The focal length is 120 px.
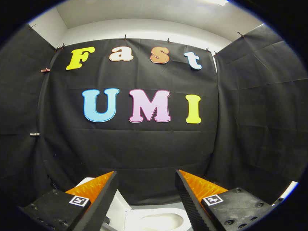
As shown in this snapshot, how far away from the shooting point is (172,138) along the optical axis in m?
1.001

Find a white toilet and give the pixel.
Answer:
(152,224)

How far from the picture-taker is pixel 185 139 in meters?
1.032

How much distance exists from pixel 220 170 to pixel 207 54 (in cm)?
156.7

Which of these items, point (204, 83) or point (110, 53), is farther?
point (204, 83)

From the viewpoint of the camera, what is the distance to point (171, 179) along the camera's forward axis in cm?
96.8

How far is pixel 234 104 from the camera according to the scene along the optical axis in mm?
956

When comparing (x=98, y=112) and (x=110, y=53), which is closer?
(x=98, y=112)

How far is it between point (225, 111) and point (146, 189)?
1.192m

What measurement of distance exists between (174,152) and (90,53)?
4.627 ft

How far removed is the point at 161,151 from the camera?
96.3 centimetres

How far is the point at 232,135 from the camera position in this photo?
3.123 ft

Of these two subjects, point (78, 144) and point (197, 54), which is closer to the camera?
point (78, 144)

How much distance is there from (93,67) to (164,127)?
0.930 m

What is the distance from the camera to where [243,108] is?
84.2cm

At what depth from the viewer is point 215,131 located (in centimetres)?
112.8

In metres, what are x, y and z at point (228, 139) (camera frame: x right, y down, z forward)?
(0.749, 0.258, 0.988)

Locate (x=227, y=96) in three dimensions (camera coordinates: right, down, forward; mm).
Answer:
(766, -242, 1049)
